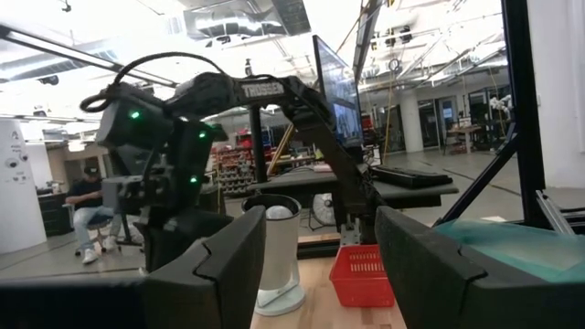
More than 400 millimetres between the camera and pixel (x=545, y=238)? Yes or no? Yes.
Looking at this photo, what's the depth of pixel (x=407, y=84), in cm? 438.0 centimetres.
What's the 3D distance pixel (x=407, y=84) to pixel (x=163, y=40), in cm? 336.8 centimetres.
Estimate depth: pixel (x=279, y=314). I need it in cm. 48.0 centimetres.
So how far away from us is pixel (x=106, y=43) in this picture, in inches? 138.1 inches.
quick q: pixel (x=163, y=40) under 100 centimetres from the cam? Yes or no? No.
